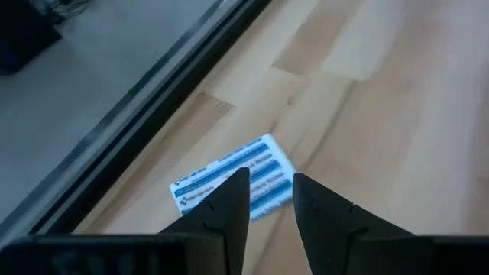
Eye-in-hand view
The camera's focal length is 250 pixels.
If you pan a magnifier upward starting at the photo's bottom edge, which of the black frame rail seen at column 145, row 114 or the blue-and-white striped packet seen at column 261, row 162 does it pass over first? the blue-and-white striped packet
Would cropping away the left half of this picture keep the black frame rail seen at column 145, row 114 in view? no
In the camera view, does sliding the black frame rail seen at column 145, row 114 toward the blue-and-white striped packet seen at column 261, row 162 mean moving it right or left? right
